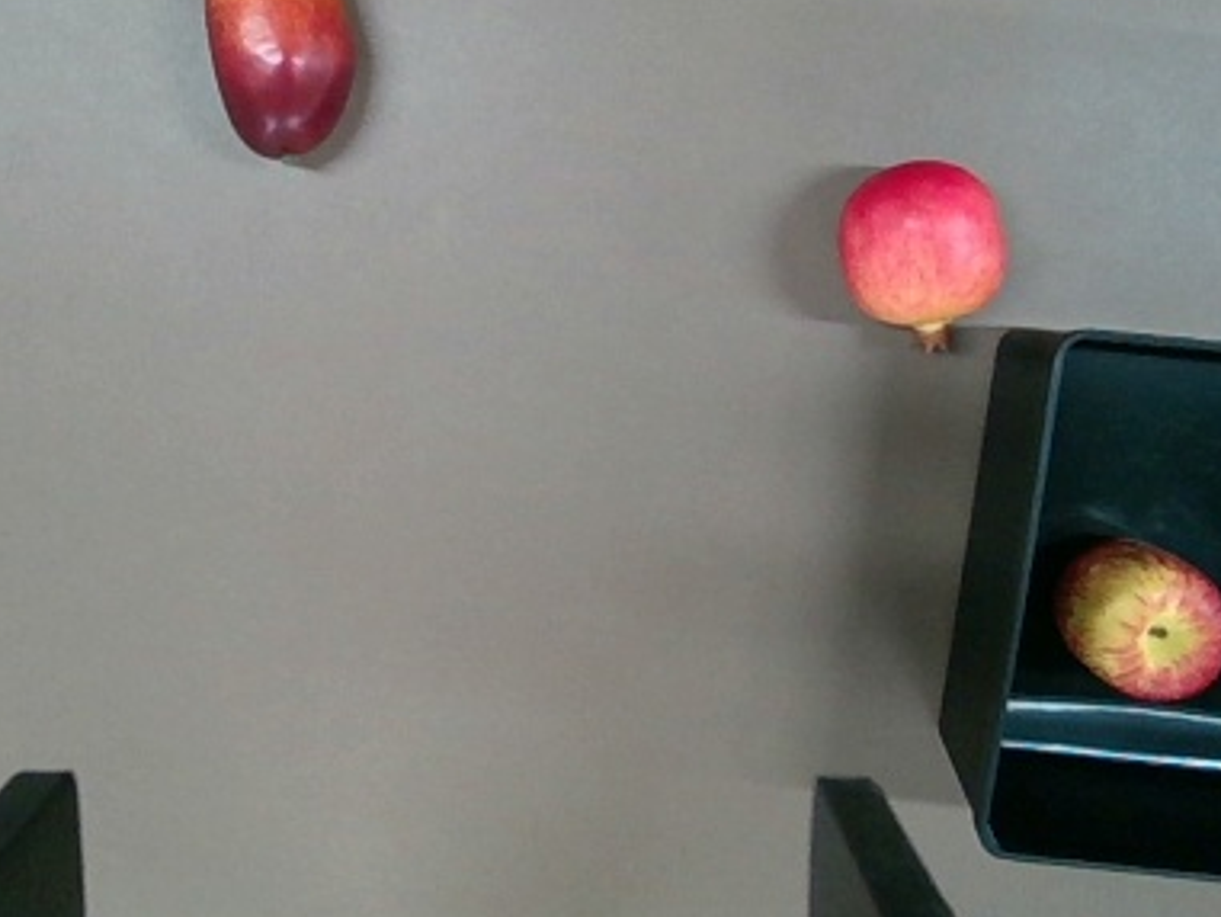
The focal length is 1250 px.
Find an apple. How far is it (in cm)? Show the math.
Pixel: (1145, 617)
Edge pixels: (1105, 680), (1184, 563)
Size in the image = √((1184 − 1105)² + (680 − 563)²) = 141 px
Actual size ≈ 6.6 cm
Distance = focal length × actual size ÷ size in the image = 1250 × 6.6 ÷ 141 = 58.5 cm
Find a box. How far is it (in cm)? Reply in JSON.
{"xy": [1023, 556], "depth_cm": 54.3}
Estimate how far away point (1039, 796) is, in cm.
61.4
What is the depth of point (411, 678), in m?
0.670
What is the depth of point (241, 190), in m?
0.637
